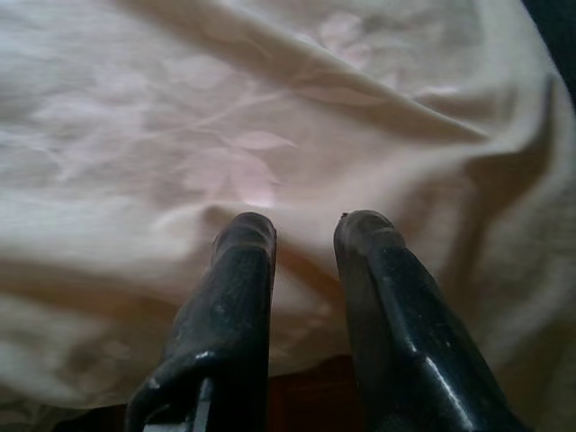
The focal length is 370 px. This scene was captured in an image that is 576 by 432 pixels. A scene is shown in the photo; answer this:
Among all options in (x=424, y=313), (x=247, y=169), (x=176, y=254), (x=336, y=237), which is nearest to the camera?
(x=424, y=313)

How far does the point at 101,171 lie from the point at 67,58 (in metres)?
0.059

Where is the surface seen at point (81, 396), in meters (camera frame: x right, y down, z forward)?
(-0.092, 0.084, 0.159)

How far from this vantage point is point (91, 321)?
5.92 inches

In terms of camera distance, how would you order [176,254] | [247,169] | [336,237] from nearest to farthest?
[336,237] < [176,254] < [247,169]

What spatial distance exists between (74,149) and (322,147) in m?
0.115

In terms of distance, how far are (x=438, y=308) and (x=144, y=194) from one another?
13.9cm

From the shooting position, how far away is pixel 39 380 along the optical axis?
15.1cm

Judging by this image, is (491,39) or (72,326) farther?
(491,39)

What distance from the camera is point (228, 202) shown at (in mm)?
161

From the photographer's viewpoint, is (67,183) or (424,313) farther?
(67,183)

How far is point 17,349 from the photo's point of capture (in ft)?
0.477

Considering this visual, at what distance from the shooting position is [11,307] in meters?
0.146

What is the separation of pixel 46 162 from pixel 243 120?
9.0 cm

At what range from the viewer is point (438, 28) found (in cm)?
19.5

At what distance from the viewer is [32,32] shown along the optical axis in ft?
0.548

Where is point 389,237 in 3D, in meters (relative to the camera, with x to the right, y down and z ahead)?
(0.023, 0.006, 0.081)

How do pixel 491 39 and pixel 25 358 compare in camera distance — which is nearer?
pixel 25 358

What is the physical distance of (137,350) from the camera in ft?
0.501

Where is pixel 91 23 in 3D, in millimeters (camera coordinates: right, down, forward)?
(-92, -87, 168)

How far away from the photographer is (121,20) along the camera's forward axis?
0.169 m

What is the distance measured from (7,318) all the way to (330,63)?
0.601 ft

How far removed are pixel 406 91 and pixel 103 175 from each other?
151 millimetres
